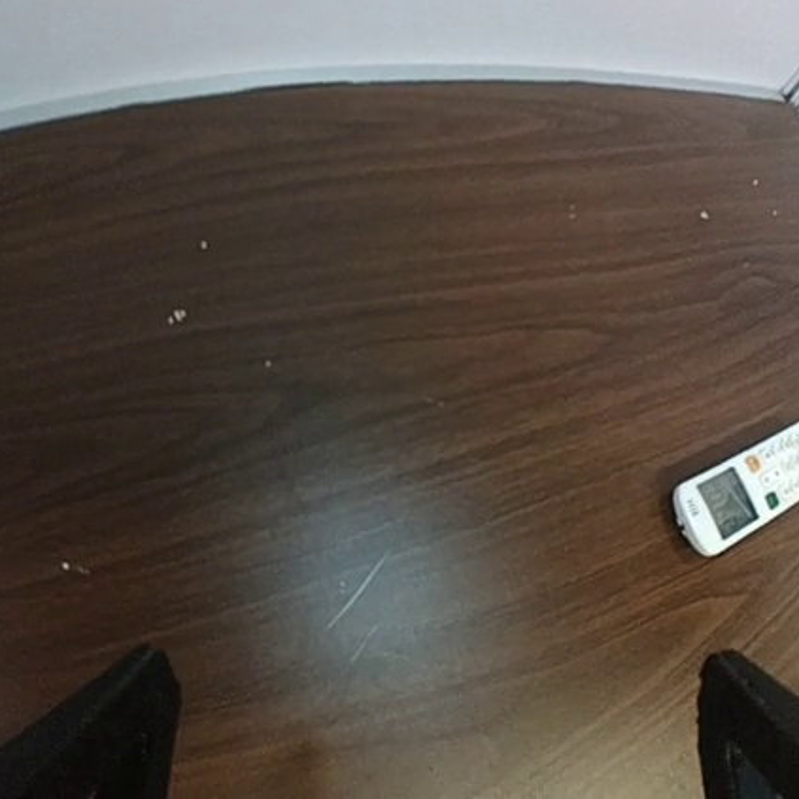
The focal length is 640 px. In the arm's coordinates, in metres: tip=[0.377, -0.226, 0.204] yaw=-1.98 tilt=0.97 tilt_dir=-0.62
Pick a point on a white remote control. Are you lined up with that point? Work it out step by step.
White remote control: pixel (750, 488)
Where the gripper would land if lowered straight down: (311, 688)
Error right in the picture ≈ 0.252 m
Error up in the picture ≈ 0.108 m
Picture right, in the arm's axes = (cos(yaw), sin(yaw)) = (cos(-1.98), sin(-1.98)) = (-0.398, -0.917)
Picture up, in the arm's axes = (-sin(yaw), cos(yaw)) = (0.917, -0.398)
Move = error right × picture right + error up × picture up = 0.252 × (-0.398, -0.917) + 0.108 × (0.917, -0.398) = (-0.001, -0.274) m
New position = tip + move = (0.377, -0.226) + (-0.001, -0.274) = (0.376, -0.500) m
Distance to move = √((-0.001)² + (-0.274)²) = 0.274 m
Lined up (within 0.02 m)? 0.274 ≥ 0.02, so no
